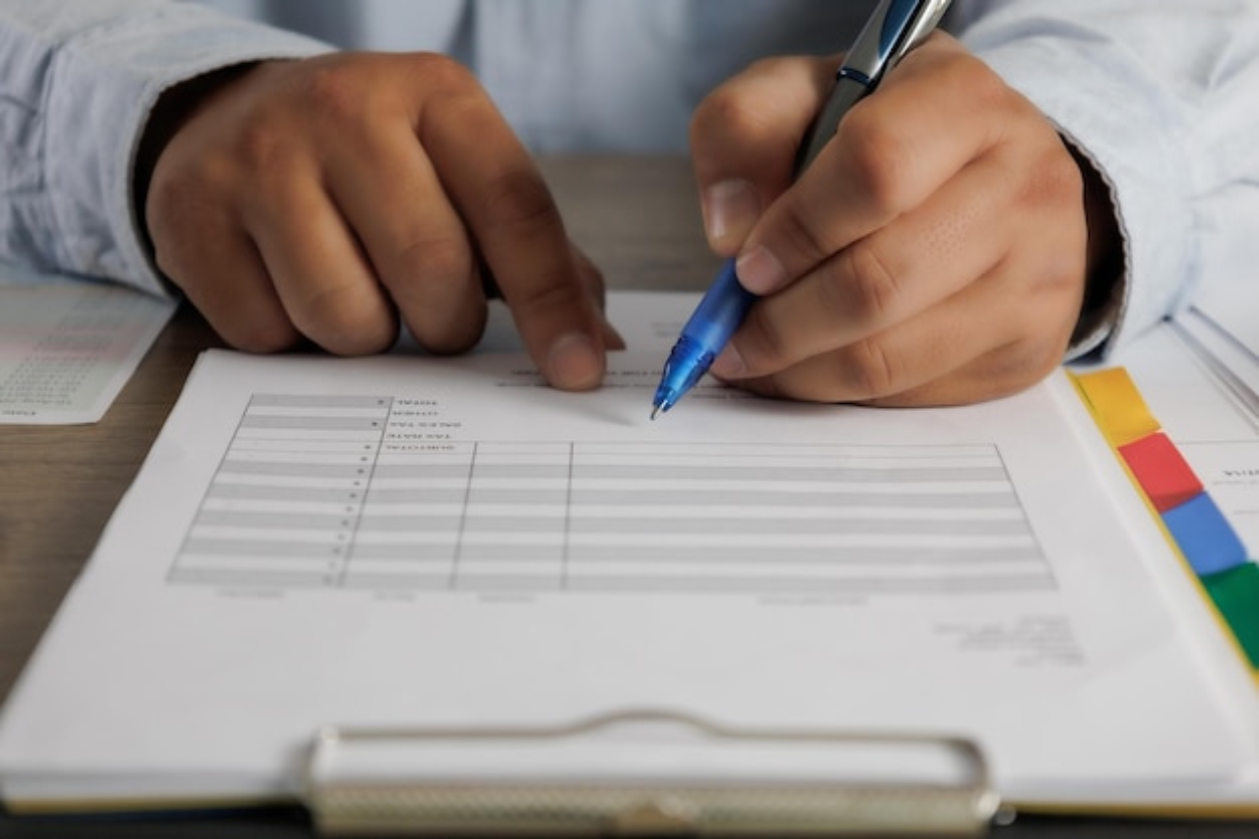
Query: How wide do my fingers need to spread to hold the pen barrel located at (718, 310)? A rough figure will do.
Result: 1 centimeter.
